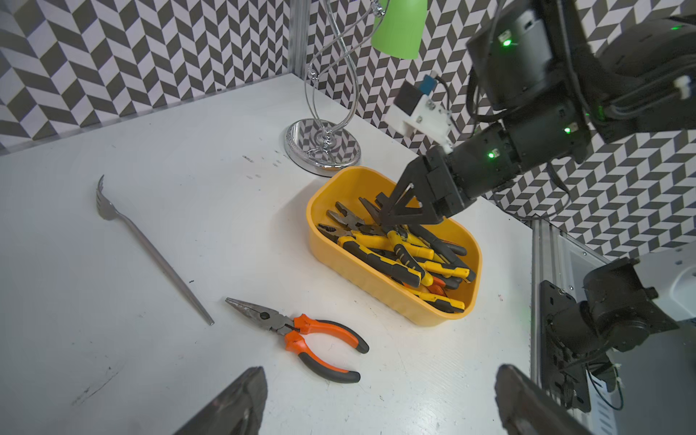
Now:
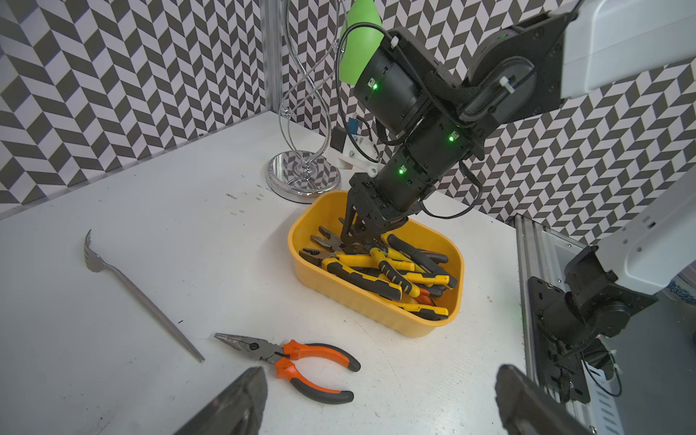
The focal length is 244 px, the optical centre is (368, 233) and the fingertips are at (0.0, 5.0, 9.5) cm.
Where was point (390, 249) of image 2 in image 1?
[409, 235]
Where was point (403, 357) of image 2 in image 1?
[411, 345]
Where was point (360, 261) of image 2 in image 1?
[376, 242]
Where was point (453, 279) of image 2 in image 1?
[472, 273]
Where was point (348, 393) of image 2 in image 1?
[354, 373]
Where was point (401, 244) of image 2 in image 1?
[421, 231]
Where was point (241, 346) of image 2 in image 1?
[251, 314]
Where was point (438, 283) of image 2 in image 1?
[456, 275]
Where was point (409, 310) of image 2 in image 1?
[425, 299]
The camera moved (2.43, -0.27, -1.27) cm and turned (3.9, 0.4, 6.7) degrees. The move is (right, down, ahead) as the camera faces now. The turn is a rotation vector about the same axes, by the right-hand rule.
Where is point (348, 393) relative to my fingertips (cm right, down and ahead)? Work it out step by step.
Match in image 1: (354, 373)
Lens distortion: small
Without the rotation = (354, 373) rotated by (-3.9, -0.4, -6.7) degrees = (370, 397)
Shift in x = 370 − 348 = 22 px
Pixels from centre = 370 − 368 = 2 px
Depth = (focal length × move right − pixels from centre × move ahead) / shift = (244 × 2.43 − 2 × (-1.27)) / 22 = (592.92 − (-2.54)) / 22 = 595.46 / 22 = 27.1 cm
Right of the camera ≈ -2.4 cm
Down from the camera ≈ 16.6 cm
From the fingertips = (right, down, depth) − fingertips = (-2.4, 16.6, 27.1) − (0.0, 5.0, 9.5) = (-2.4, 11.6, 17.6) cm
Between the fingers? no
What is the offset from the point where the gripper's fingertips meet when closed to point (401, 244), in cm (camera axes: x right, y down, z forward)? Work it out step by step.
Match in image 1: (421, 231)
Lens distortion: small
Without the rotation = (421, 231) rotated by (-3.9, -0.4, -6.7) degrees = (420, 242)
Shift in x = 420 − 401 = 19 px
Pixels from centre = 420 − 368 = 52 px
Depth = (focal length × move right − pixels from centre × move ahead) / shift = (244 × 2.43 − 52 × (-1.27)) / 19 = (592.92 − (-66.04)) / 19 = 658.96 / 19 = 34.7 cm
Right of the camera = (x − centre x) × depth / focal length = (401 − 368) × 34.7 / 244 = 4.7 cm
Down from the camera = (y − centre y) × depth / focal length = (244 − 233) × 34.7 / 244 = 1.6 cm
From the fingertips = (right, down, depth) − fingertips = (4.7, 1.6, 34.7) − (0.0, 5.0, 9.5) = (4.7, -3.4, 25.2) cm
Between the fingers? no
